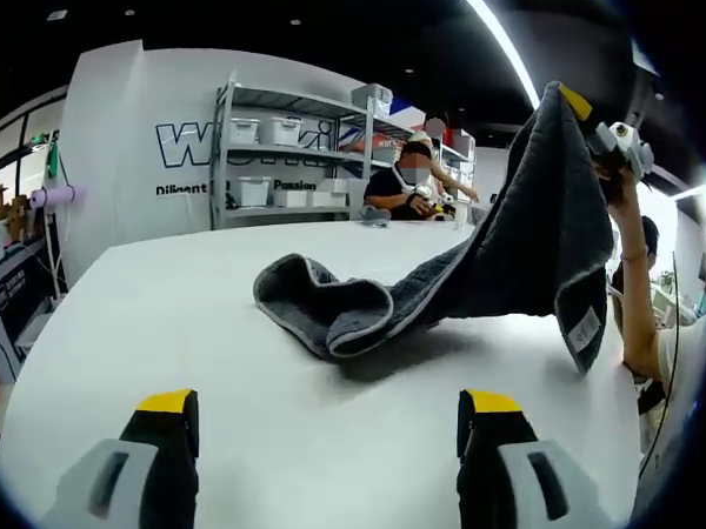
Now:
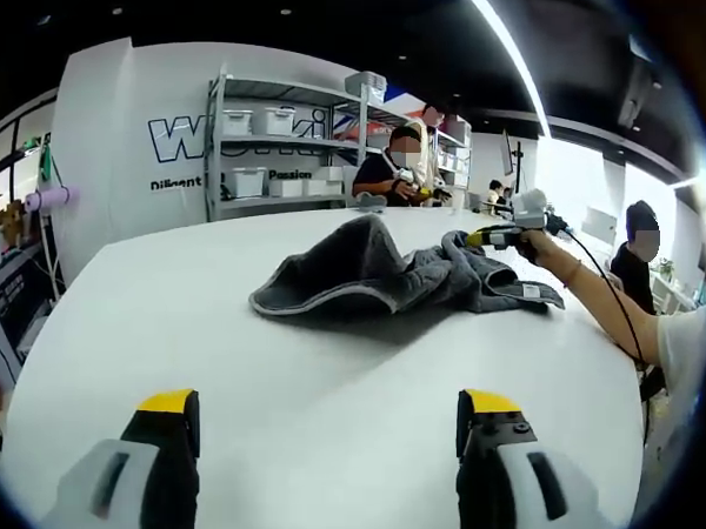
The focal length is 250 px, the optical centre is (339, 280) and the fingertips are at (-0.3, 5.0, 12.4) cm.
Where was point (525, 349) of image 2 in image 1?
[526, 359]
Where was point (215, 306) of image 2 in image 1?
[219, 311]
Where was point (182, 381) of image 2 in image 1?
[183, 382]
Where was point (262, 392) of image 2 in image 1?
[265, 395]
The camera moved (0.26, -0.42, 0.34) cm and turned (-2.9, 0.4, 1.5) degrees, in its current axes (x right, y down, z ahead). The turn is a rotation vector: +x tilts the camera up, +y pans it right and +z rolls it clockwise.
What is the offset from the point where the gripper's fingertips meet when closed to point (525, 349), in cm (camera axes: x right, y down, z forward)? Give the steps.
Same point in image 1: (526, 359)
Lens distortion: too large to triangulate
Depth ≈ 22.7 cm
Right of the camera ≈ 22.3 cm
Down from the camera ≈ 8.3 cm
Offset = (right, down, depth) − fingertips = (22.3, 8.3, 22.7) − (-0.3, 5.0, 12.4) = (22.6, 3.3, 10.3) cm
Would the fingertips close on that exact spot? no
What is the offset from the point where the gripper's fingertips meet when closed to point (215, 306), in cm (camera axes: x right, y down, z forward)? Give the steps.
Same point in image 1: (219, 311)
Lens distortion: small
Without the rotation = (219, 311) rotated by (2.9, -0.4, -1.5) degrees = (218, 301)
Parallax in y = 301 − 306 = -5 px, too small to triangulate
Depth ≈ 29.7 cm
Right of the camera ≈ -16.1 cm
Down from the camera ≈ 3.3 cm
Offset = (right, down, depth) − fingertips = (-16.1, 3.3, 29.7) − (-0.3, 5.0, 12.4) = (-15.8, -1.7, 17.3) cm
Would the fingertips close on that exact spot? no
